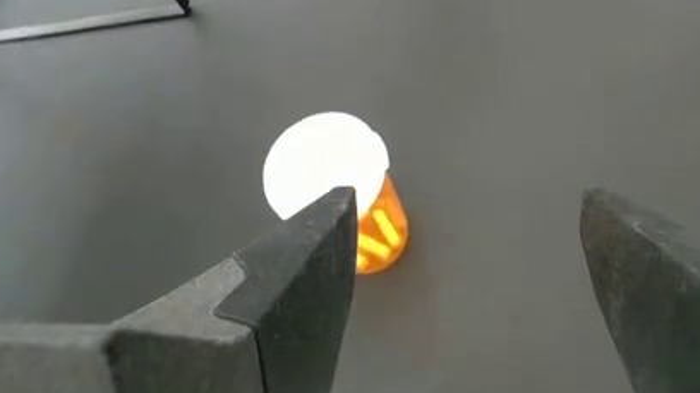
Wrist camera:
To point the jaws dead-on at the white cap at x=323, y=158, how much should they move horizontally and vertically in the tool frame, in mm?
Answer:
Left 45 mm; down 27 mm.
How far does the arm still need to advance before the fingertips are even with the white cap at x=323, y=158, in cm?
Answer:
Approximately 9.2 cm.
